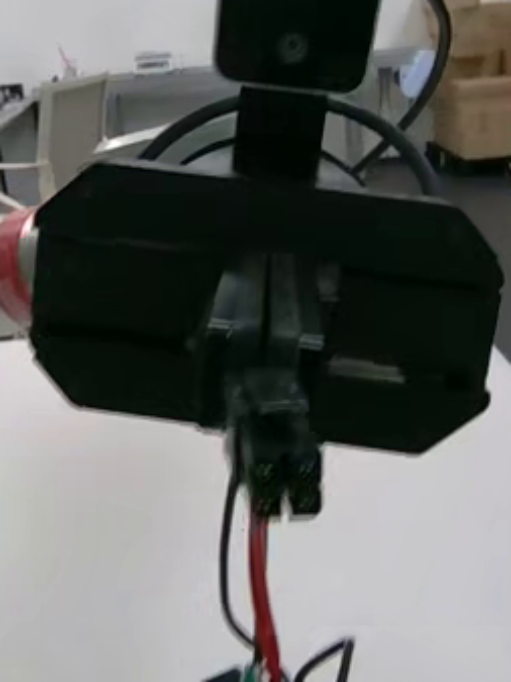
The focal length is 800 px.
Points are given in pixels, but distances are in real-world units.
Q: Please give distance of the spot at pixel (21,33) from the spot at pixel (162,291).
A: Estimated: 515.6 centimetres.
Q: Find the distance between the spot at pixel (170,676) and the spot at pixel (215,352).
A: The distance is about 50.7 centimetres.
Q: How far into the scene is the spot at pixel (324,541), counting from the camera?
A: Roughly 71.1 centimetres from the viewpoint.
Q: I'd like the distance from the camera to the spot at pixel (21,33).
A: The camera is 474.3 centimetres from the spot at pixel (21,33).
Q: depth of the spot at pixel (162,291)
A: Roughly 19.3 centimetres.
